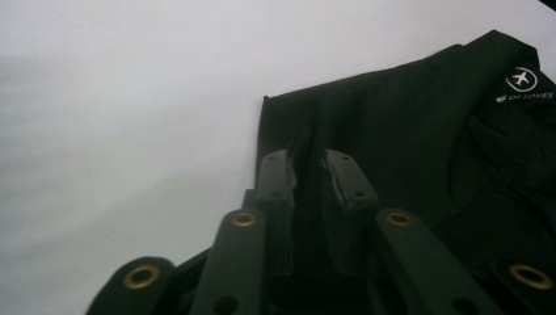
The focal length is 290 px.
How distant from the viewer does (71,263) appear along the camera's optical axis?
120 mm

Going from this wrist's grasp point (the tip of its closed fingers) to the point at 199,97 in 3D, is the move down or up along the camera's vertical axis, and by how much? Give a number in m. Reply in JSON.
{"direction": "up", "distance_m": 0.046}

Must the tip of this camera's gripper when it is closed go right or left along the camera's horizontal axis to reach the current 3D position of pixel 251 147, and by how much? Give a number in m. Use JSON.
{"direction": "left", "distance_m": 0.026}

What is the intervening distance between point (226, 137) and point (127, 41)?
0.338 feet

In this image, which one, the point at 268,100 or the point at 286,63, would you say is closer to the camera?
the point at 268,100

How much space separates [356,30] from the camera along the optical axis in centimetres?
26.1

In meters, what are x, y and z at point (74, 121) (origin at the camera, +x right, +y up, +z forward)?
(-0.112, 0.020, 0.155)

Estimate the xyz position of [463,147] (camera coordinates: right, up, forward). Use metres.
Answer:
(0.132, 0.007, 0.201)

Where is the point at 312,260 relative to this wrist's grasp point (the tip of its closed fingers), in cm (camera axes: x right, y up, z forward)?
(0.5, -3.6, 0.8)

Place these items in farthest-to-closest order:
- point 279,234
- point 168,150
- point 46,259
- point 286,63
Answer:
point 286,63
point 168,150
point 46,259
point 279,234

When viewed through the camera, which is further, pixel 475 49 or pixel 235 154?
pixel 475 49

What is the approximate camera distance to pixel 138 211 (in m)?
0.137

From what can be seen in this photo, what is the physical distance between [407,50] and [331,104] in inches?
4.95

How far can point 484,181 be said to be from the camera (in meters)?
0.189

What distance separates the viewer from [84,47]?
0.185 m

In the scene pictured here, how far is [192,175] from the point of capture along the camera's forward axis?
153mm

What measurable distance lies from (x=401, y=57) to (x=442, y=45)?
62 millimetres

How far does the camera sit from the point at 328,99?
0.638 feet

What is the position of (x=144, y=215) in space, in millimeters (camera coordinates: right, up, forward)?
(-64, -28, 137)

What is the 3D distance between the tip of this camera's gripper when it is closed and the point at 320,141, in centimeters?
6.8

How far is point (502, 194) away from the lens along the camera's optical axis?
18.5 cm

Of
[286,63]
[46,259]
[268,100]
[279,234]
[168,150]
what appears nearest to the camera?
[279,234]

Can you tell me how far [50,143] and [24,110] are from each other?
0.090ft

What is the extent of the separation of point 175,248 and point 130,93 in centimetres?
10.0

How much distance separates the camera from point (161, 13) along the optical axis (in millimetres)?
219

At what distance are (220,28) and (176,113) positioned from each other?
3.66 inches

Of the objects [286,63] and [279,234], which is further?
[286,63]
